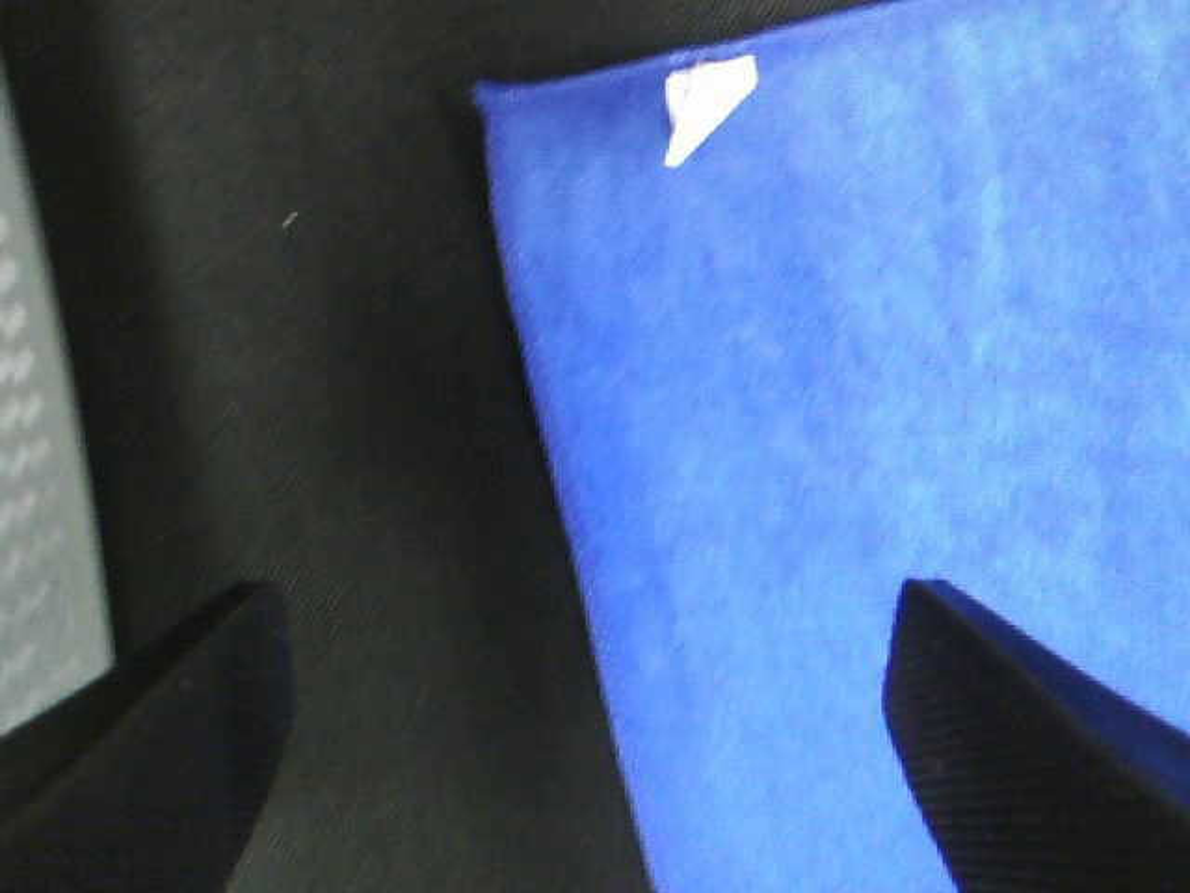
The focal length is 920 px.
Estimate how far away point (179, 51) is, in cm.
24.8
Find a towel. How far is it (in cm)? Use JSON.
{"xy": [854, 412], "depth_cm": 27.9}
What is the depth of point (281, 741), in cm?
11.6
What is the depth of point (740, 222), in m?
0.27
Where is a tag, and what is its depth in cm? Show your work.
Pixel: (705, 101)
Edges: (671, 72), (721, 122)
Apparent size = √((721 - 671)² + (122 - 72)²) = 71 px
Real size ≈ 2.0 cm
Depth = focal length · real size / apparent size = 920 · 2.0 / 71 = 25.9 cm
